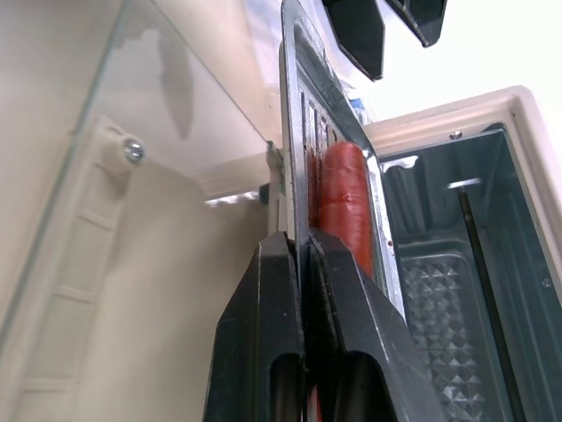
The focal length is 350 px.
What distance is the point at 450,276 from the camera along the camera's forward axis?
33.0 centimetres

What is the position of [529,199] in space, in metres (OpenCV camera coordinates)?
(0.146, -0.007, 0.207)

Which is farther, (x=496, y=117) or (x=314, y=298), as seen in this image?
(x=496, y=117)

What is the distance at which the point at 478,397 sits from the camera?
28.6 centimetres

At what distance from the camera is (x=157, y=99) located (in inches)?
7.32

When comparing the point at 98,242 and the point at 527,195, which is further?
the point at 527,195

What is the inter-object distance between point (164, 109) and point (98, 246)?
0.088 m

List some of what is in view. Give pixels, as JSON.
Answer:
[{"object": "lowered door", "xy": [155, 176]}]

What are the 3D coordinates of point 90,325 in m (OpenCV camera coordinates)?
(-0.072, 0.043, 0.131)

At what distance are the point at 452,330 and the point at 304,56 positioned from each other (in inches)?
10.95

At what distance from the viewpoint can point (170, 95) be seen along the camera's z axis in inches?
7.82

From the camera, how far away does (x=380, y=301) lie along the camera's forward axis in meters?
0.066

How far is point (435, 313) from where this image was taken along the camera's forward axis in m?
0.325

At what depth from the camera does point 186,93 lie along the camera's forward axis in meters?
0.216

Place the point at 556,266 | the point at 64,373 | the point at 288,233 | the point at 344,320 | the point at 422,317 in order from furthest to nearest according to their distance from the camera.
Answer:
the point at 422,317 > the point at 556,266 > the point at 64,373 > the point at 288,233 > the point at 344,320

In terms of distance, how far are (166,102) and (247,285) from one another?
156 mm

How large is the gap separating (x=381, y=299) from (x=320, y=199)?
2.46 inches

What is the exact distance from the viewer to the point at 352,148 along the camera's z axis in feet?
0.465
